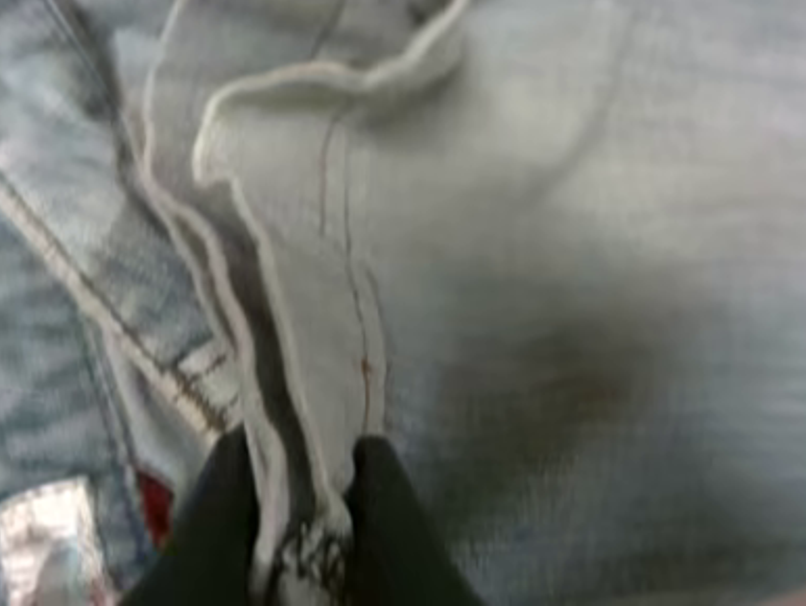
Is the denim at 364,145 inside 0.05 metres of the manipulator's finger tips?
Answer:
No.
